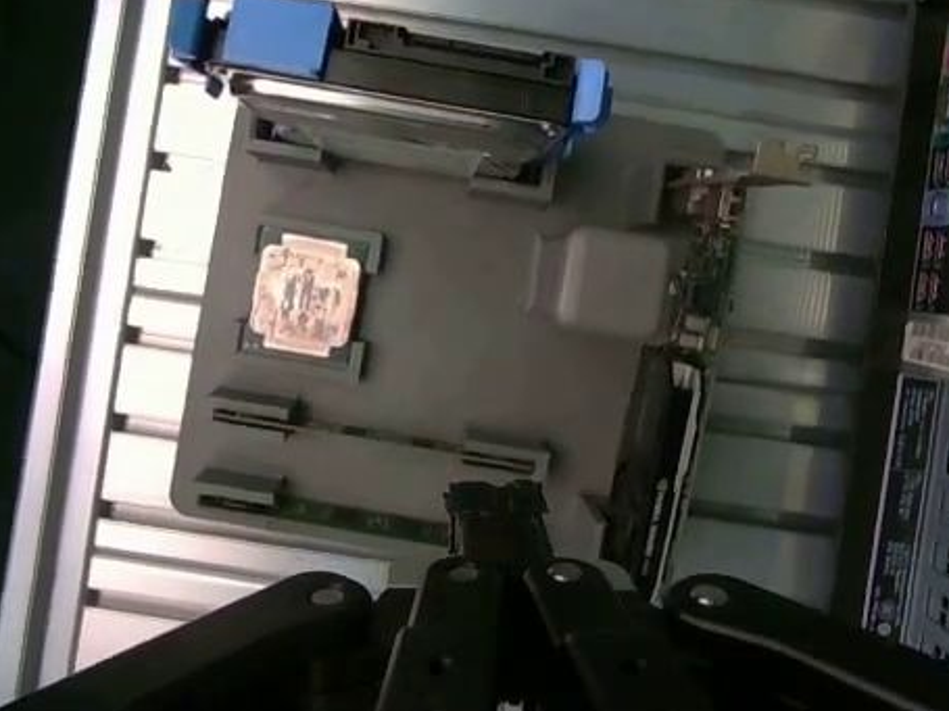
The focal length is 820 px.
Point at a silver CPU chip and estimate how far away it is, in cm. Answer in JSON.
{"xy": [305, 297], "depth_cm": 34.9}
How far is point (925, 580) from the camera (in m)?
0.343
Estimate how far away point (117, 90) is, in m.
0.374
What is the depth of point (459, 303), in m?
0.363
